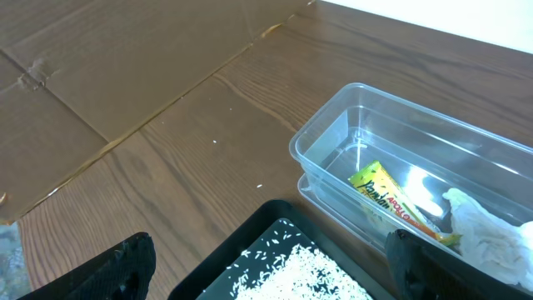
- From the gripper's fingertips, is the white tissue farther than 5 in away in a straight line?
- Yes.
- relative to the yellow-green wrapper, is the white tissue left or right in the picture?
- Right.
- In image coordinates, must the yellow-green wrapper move up or down to reach the white tissue?
- Down.
